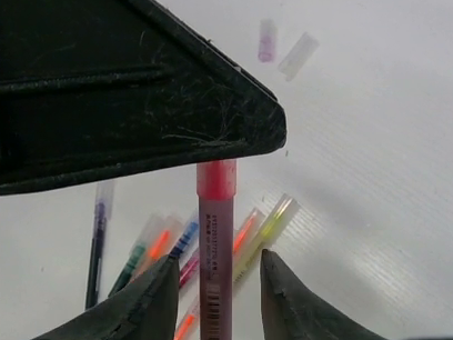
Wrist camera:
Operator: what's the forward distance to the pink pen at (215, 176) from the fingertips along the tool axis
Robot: approximately 1.3 centimeters
